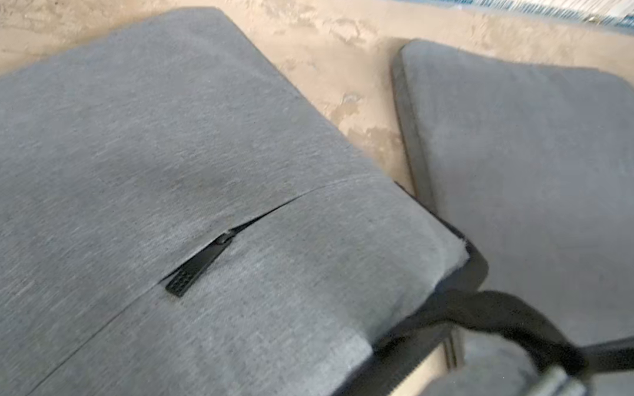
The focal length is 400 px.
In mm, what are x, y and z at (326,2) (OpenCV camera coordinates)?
(6, -206, 456)

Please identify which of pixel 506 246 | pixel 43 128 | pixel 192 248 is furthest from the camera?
pixel 506 246

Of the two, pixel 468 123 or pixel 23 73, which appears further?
pixel 468 123

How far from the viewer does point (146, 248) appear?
202 millimetres

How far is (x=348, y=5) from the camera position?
0.465 m

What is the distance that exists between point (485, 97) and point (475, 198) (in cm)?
11.4

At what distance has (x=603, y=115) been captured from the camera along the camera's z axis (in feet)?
1.558

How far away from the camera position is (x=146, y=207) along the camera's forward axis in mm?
217

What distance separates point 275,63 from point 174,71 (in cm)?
12.0

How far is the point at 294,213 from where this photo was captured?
238mm

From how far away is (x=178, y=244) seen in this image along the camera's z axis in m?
0.207

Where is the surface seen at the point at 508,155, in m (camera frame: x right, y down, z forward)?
(0.166, -0.035, 0.394)

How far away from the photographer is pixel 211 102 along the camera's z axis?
289 mm

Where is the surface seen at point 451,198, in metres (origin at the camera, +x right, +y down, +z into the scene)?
(0.106, 0.000, 0.352)

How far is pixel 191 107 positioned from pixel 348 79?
0.192m

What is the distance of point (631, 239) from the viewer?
1.339 ft

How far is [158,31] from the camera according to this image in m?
0.328

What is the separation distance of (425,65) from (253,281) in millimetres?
292

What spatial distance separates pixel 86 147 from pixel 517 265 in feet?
1.085

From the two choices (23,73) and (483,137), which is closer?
(23,73)

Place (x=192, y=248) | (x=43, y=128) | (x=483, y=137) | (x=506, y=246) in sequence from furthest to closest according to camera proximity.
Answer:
(x=483, y=137)
(x=506, y=246)
(x=43, y=128)
(x=192, y=248)

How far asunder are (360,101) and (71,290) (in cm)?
31.2

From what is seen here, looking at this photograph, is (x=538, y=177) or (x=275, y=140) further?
(x=538, y=177)
